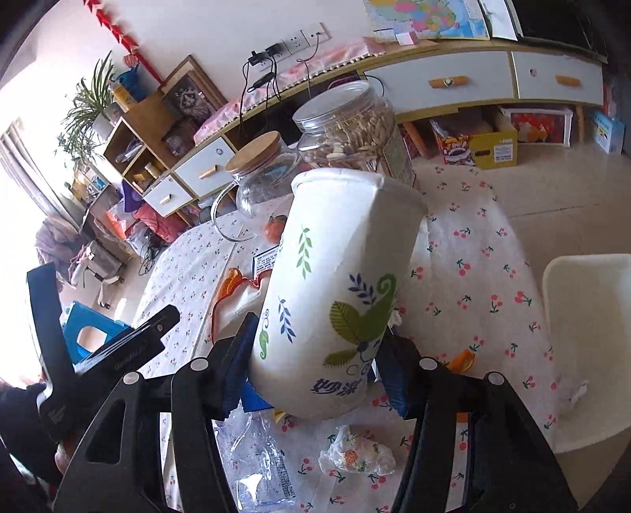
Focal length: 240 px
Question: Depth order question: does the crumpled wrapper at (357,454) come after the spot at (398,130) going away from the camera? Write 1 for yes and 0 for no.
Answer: 0

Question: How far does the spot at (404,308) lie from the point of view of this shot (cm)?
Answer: Estimated at 20.6 cm.

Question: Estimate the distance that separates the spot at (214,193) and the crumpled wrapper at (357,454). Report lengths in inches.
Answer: Best guess: 46.9 in.

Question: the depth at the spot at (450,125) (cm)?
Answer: I'd estimate 65.7 cm.

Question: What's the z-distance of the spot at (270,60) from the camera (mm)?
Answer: I'd say 679 mm.

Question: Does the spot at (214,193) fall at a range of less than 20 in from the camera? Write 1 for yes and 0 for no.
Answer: 0

